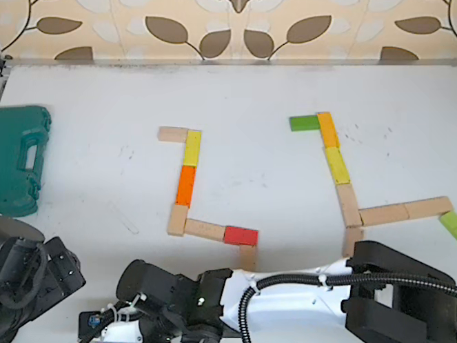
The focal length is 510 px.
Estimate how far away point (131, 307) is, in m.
0.65
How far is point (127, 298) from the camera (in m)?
0.66
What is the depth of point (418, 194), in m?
1.00
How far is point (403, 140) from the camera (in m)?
1.08
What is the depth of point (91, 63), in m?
1.25
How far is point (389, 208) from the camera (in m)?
0.98
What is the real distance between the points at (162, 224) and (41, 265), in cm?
48.2
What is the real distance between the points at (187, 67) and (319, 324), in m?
0.80
